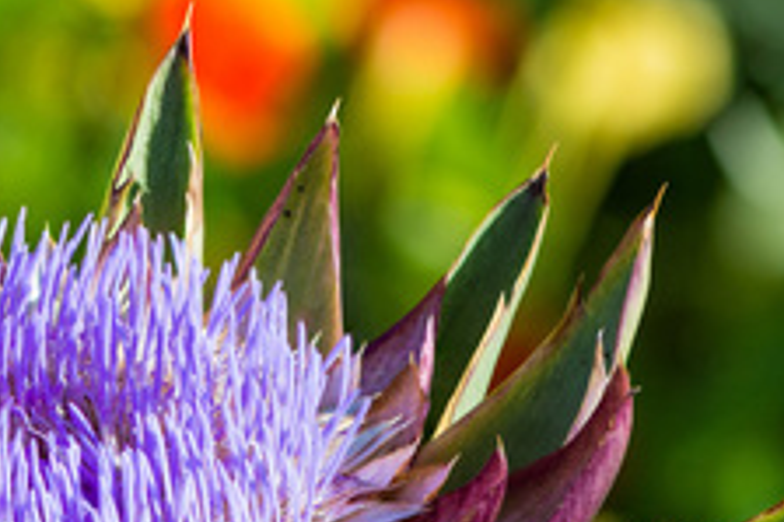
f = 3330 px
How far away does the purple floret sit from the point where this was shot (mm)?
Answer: 396 mm
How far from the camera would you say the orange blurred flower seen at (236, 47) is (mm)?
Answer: 682 mm
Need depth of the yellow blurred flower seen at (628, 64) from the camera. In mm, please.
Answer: 682 mm
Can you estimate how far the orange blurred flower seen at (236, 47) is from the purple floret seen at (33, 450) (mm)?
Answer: 301 mm
